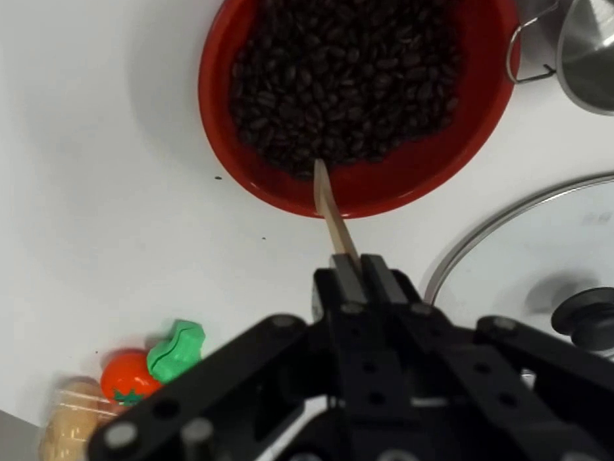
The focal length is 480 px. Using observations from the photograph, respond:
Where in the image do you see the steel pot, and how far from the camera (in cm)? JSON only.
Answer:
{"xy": [603, 61], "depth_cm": 28.9}

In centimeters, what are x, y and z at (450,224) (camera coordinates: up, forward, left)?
(0.4, 39.5, -11.3)

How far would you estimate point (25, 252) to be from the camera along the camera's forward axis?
38.0 cm

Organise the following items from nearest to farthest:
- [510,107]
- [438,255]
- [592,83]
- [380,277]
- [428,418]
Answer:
[428,418]
[380,277]
[592,83]
[510,107]
[438,255]

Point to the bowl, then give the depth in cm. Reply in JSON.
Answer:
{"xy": [391, 179], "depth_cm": 31.1}

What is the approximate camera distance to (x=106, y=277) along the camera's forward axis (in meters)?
0.40

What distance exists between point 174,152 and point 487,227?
9.78 inches

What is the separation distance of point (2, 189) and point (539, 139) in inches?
15.22

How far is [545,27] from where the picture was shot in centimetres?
27.6

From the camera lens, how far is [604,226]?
1.318 ft

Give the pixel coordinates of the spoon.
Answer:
(331, 209)

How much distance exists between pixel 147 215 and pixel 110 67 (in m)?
0.12

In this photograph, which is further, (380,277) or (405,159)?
(405,159)

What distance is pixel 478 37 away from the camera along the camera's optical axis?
10.33 inches

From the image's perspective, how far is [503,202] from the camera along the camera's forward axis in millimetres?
385

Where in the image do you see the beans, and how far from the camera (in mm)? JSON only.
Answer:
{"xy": [346, 81], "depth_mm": 286}

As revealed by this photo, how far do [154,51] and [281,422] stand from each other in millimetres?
246

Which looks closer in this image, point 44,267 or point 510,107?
point 510,107

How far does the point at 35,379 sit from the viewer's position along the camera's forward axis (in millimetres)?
489

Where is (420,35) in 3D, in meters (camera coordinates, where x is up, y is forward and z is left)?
(0.106, 0.271, -0.062)

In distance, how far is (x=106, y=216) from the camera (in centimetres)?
36.4
